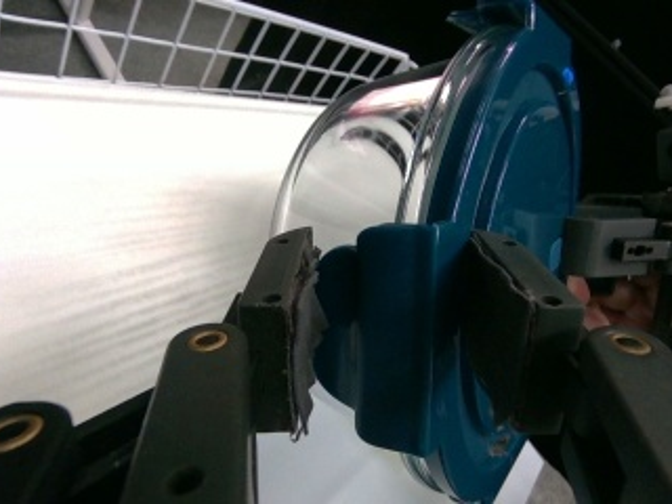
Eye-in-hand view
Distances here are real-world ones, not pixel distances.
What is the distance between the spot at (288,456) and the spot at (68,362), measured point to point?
Somewhere around 181 millimetres.
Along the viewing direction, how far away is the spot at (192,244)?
It's about 439 millimetres away.
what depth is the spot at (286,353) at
Somewhere near 76 millimetres.
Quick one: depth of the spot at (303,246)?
Maybe 100 millimetres.
